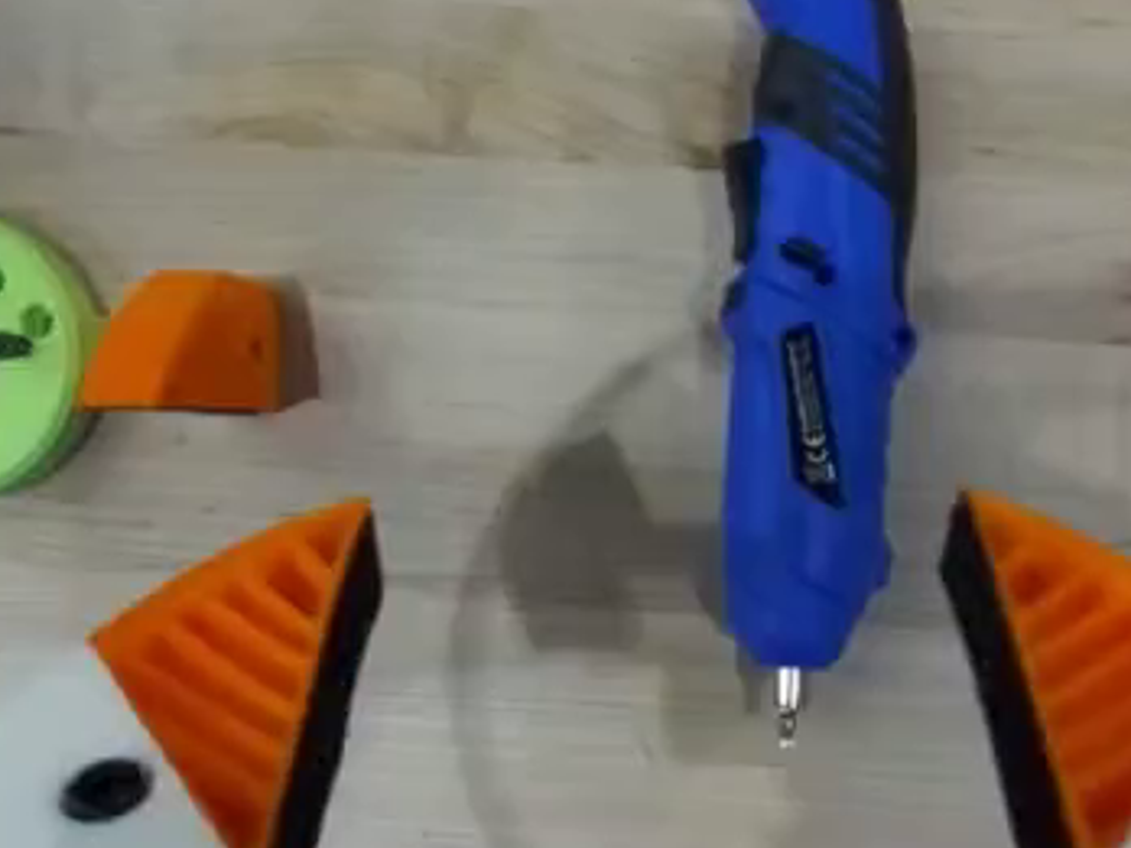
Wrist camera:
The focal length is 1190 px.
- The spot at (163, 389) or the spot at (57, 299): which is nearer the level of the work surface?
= spot at (57, 299)
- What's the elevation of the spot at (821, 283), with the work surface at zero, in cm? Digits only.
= 3.8
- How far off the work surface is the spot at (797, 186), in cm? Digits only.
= 3.6
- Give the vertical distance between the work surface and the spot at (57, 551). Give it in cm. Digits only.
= 0.0
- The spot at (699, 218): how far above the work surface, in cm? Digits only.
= 0.0
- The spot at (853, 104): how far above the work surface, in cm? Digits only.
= 3.7
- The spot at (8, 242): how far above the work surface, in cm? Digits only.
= 2.0
